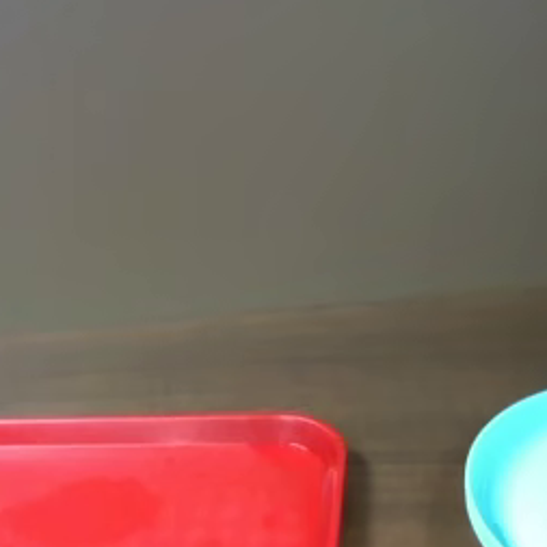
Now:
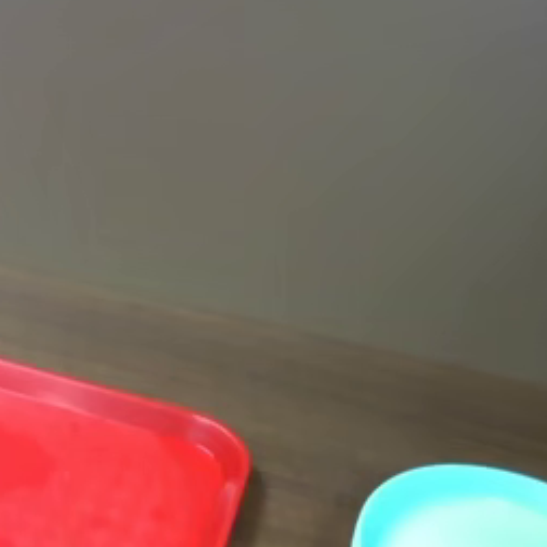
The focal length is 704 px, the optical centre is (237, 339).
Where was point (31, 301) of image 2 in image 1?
[104, 354]
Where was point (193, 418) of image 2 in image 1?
[280, 419]
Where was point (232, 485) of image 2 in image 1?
[333, 472]
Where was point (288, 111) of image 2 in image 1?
[284, 95]
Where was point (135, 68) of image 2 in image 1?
[128, 106]
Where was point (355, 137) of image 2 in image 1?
[357, 96]
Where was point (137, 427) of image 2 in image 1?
[229, 443]
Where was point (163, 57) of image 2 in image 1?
[150, 87]
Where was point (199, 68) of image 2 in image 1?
[187, 84]
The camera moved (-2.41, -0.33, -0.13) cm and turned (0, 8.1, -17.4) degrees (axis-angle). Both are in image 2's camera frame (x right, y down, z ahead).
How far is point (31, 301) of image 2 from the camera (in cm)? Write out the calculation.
In image 1: (104, 354)
Lens distortion: small
With the camera's turn undone = (104, 354) rotated by (0, -8.1, 17.4) degrees = (1, 297)
Parallax in x = 1 − 31 = -30 px
Pixels from centre = 1 − 237 = -236 px
Depth = (focal length × move right − pixels from centre × move ahead) ÷ parallax = (704 × (-2.41) − (-236) × (-0.13)) ÷ (-30) = (-1696.64 − 30.68) ÷ (-30) = -1727.32 ÷ (-30) = 57.6 cm
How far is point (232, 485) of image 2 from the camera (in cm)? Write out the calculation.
In image 1: (333, 472)
Lens distortion: small
With the camera's turn undone = (333, 472) rotated by (0, -8.1, 17.4) degrees = (191, 479)
Parallax in x = 191 − 232 = -41 px
Pixels from centre = 191 − 237 = -46 px
Depth = (focal length × move right − pixels from centre × move ahead) ÷ parallax = (704 × (-2.41) − (-46) × (-0.13)) ÷ (-41) = (-1696.64 − 5.98) ÷ (-41) = -1702.62 ÷ (-41) = 41.5 cm
